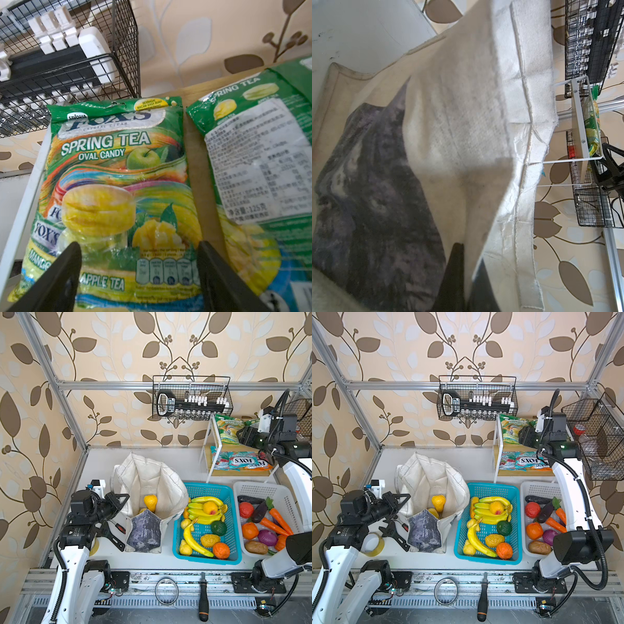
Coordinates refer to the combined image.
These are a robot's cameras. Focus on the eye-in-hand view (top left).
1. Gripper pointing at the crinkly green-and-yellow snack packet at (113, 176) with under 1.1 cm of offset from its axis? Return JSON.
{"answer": false}
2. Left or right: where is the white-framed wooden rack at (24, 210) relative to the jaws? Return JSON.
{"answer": "left"}
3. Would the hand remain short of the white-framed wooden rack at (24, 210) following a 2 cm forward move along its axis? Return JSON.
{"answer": true}
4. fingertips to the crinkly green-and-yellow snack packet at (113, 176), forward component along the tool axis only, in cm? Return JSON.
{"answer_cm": 4.1}
